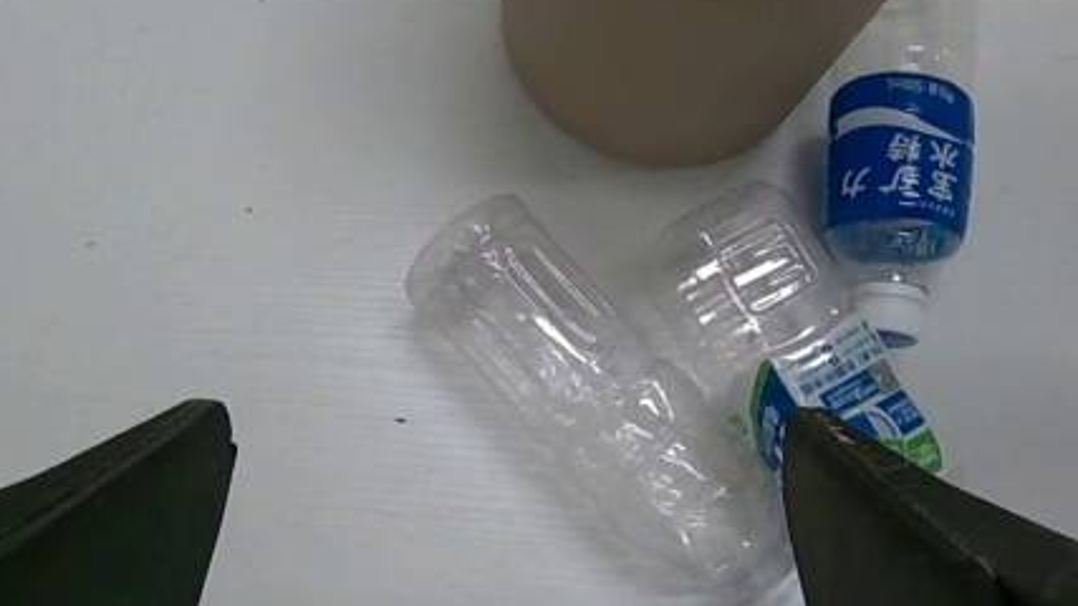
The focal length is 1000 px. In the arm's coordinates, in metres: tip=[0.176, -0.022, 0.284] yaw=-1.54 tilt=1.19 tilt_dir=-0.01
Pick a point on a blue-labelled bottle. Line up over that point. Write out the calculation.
Blue-labelled bottle: pixel (900, 140)
Spot straight below the gripper: (449, 554)
Offset right in the picture ≈ 0.182 m
Offset up in the picture ≈ 0.169 m
Picture right, in the arm's axes = (cos(yaw), sin(yaw)) = (cos(-1.54), sin(-1.54)) = (0.031, -1.000)
Picture up, in the arm's axes = (-sin(yaw), cos(yaw)) = (1.000, 0.031)
Move = offset right * picture right + offset up * picture up = 0.182 * (0.031, -1.000) + 0.169 * (1.000, 0.031) = (0.175, -0.177) m
Goal = tip + move = (0.176, -0.022) + (0.175, -0.177) = (0.351, -0.199) m
Length of the move = sqrt(0.175^2 + (-0.177)^2) = 0.249 m
Already lined up (within 0.02 m)? 0.249 >= 0.02, so no
